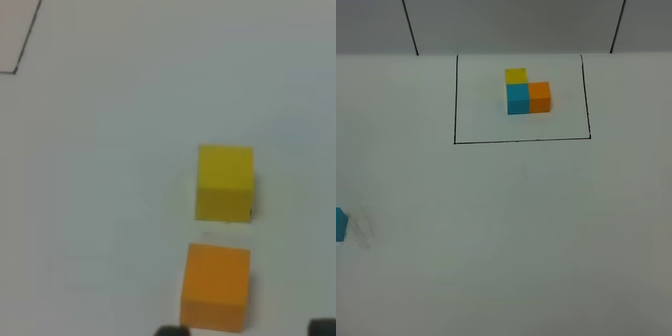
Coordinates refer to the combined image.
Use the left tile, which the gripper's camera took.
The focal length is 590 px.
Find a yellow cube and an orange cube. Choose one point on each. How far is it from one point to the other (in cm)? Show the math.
Yellow cube: at (224, 183), depth ≈ 41.5 cm
Orange cube: at (215, 286), depth ≈ 36.3 cm
Gap across the image ≈ 6.6 cm
Depth gap = 41.5 - 36.3 = 5.2 cm
Total distance = √(gap across the image² + depth gap²) = √(6.6² + 5.2²) = 8.4 cm
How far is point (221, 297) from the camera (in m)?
0.359
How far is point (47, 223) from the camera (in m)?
0.432
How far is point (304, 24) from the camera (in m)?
0.605
